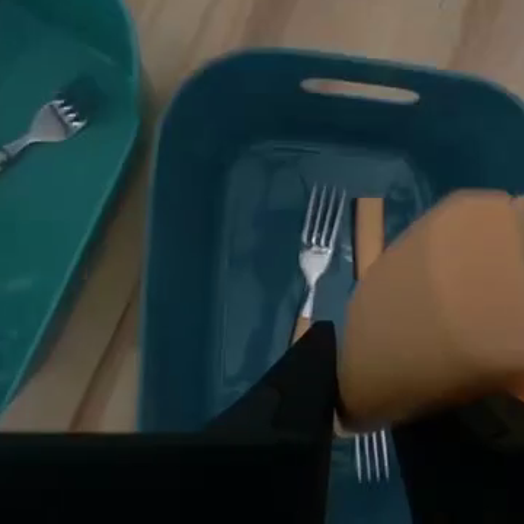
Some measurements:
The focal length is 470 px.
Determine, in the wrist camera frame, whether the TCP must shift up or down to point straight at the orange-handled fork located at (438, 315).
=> Up.
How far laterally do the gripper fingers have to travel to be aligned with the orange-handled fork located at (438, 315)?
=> Right: 0.005 m.
